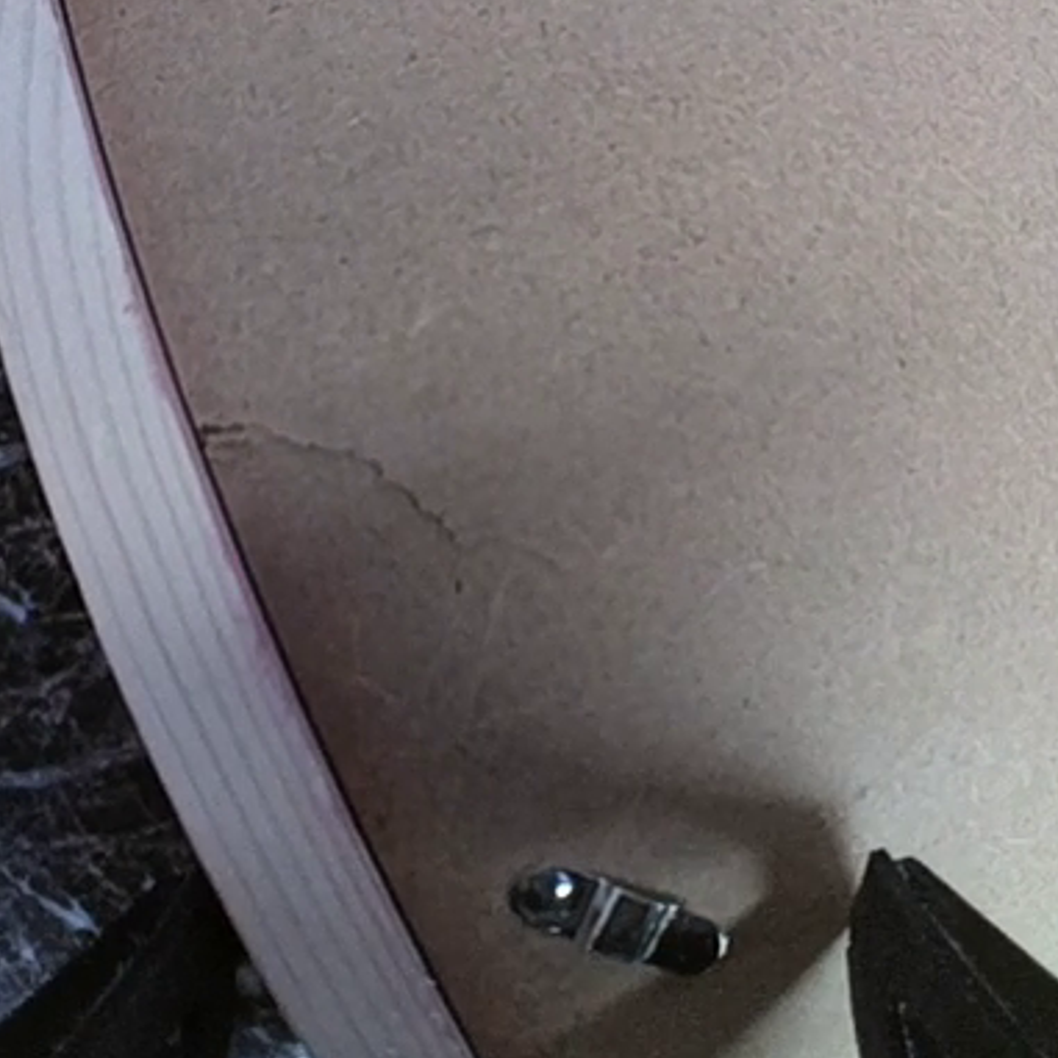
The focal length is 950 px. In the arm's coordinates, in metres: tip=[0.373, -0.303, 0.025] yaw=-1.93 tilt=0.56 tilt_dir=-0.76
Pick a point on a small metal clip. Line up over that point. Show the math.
Small metal clip: at (628, 923)
Where the gripper would land: (531, 906)
Gap right in the picture ≈ 0.011 m
Gap up in the picture ≈ -0.003 m
Picture right, in the arm's axes = (cos(yaw), sin(yaw)) = (cos(-1.93), sin(-1.93)) = (-0.352, -0.936)
Picture up, in the arm's axes = (-sin(yaw), cos(yaw)) = (0.936, -0.352)
Move = gap right * picture right + gap up * picture up = 0.011 * (-0.352, -0.936) + (-0.003) * (0.936, -0.352) = (-0.007, -0.009) m
New position = tip + move = (0.373, -0.303) + (-0.007, -0.009) = (0.366, -0.312) m
Distance to move = sqrt((-0.007)^2 + (-0.009)^2) = 0.011 m
Lined up before moving (within 0.02 m)? 0.011 < 0.02, so yes
